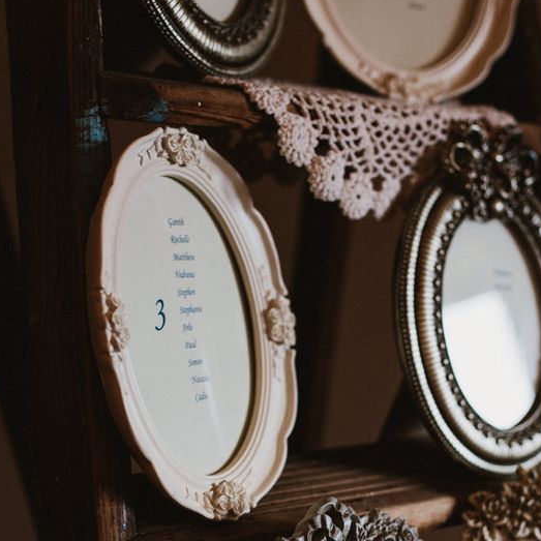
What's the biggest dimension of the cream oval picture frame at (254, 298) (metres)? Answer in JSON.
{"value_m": 0.214}

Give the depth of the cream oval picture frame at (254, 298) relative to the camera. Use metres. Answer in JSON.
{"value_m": 0.788}

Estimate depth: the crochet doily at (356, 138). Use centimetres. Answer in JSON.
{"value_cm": 81.8}

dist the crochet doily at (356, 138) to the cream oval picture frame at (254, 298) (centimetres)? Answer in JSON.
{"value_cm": 11.5}

